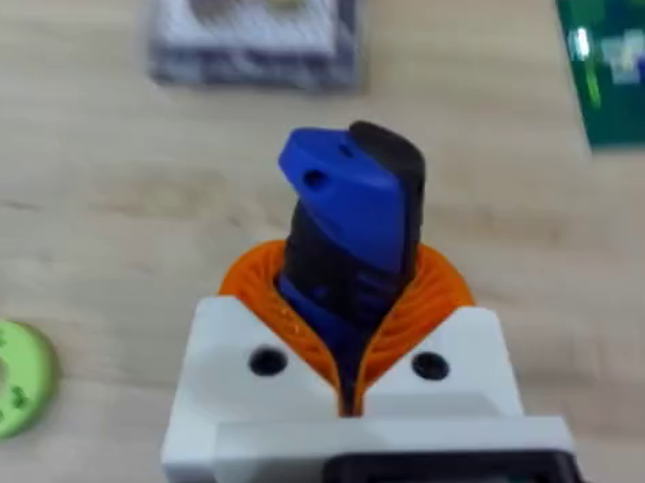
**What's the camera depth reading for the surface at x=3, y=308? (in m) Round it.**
approx. 0.43 metres

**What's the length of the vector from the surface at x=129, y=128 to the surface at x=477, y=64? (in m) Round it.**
approx. 0.35 metres

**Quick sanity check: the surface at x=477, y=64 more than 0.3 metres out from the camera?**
yes

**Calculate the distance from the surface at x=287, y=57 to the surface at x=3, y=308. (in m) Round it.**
approx. 0.33 metres

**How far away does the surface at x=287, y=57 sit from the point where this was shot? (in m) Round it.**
approx. 0.46 metres

